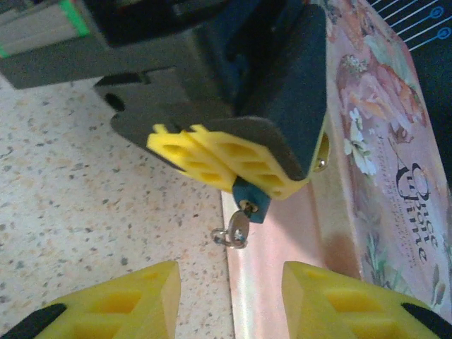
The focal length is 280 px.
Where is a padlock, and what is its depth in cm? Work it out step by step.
Location: (253, 200)
Edge pixels: (243, 210), (258, 188)
Size in pixels = sqrt((258 - 243)^2 + (210 - 188)^2) = 27 px
True size: about 1.1 cm
Depth = focal length * true size / size in pixels = 280 * 1.1 / 27 = 11.4 cm
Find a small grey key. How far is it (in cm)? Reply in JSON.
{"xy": [239, 227], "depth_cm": 10.8}
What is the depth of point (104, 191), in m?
0.14
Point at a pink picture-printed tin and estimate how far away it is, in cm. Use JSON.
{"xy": [381, 140], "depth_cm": 15.6}
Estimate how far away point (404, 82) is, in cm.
21.3
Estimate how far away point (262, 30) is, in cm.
6.8
